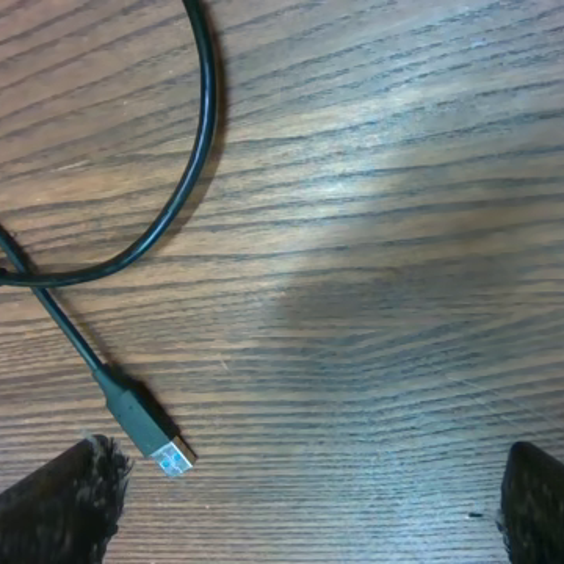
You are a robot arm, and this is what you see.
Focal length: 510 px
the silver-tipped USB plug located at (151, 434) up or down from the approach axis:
down
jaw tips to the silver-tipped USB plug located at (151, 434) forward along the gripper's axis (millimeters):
72
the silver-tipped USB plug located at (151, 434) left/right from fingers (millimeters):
left 61
